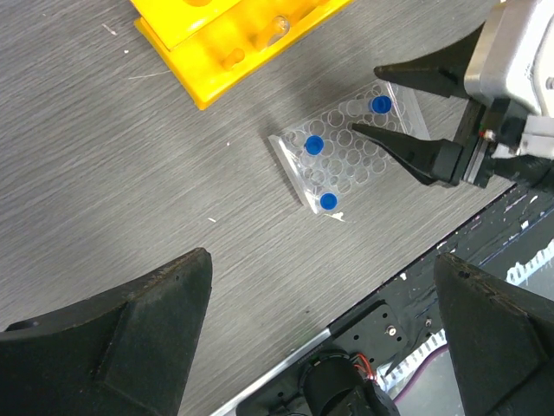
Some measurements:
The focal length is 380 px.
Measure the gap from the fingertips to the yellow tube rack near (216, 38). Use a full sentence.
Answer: From the end effector fingertips to the yellow tube rack near (216, 38) it is 223 mm.
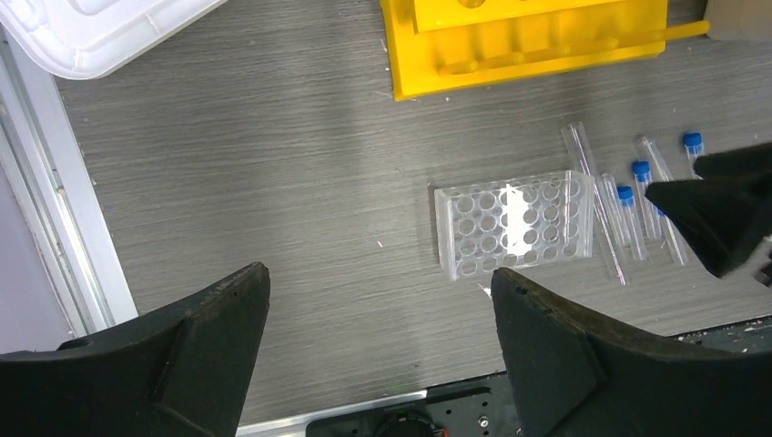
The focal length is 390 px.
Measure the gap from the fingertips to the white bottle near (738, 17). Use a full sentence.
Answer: From the end effector fingertips to the white bottle near (738, 17) it is 369 mm.
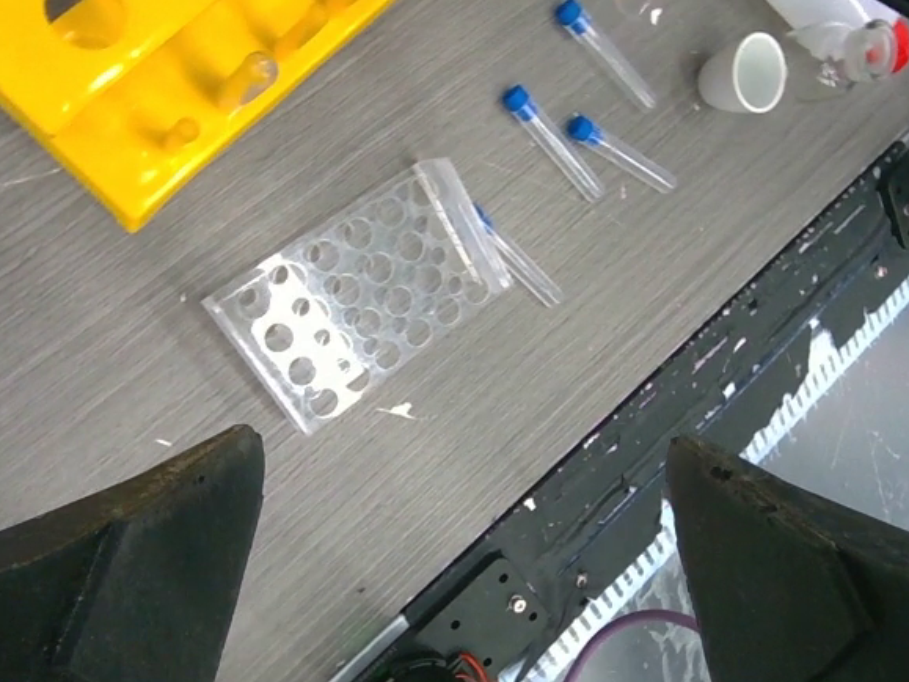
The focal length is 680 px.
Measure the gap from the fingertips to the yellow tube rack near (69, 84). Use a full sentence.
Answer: From the end effector fingertips to the yellow tube rack near (69, 84) it is 167 mm.
